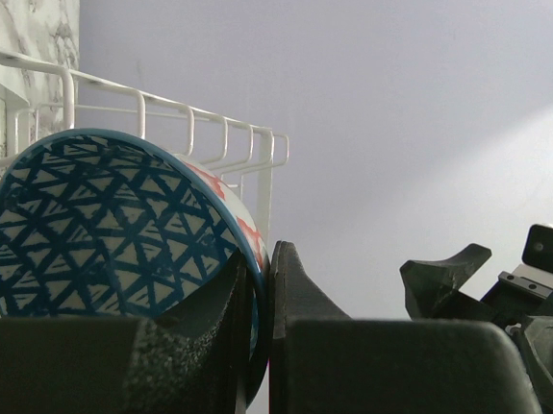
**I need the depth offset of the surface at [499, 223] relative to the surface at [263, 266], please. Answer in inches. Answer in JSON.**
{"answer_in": 25.5}

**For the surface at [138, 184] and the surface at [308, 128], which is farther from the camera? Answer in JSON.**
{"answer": "surface at [308, 128]"}

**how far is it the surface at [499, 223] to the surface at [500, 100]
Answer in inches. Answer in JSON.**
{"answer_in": 9.8}

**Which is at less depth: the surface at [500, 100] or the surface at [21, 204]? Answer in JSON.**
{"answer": "surface at [21, 204]"}

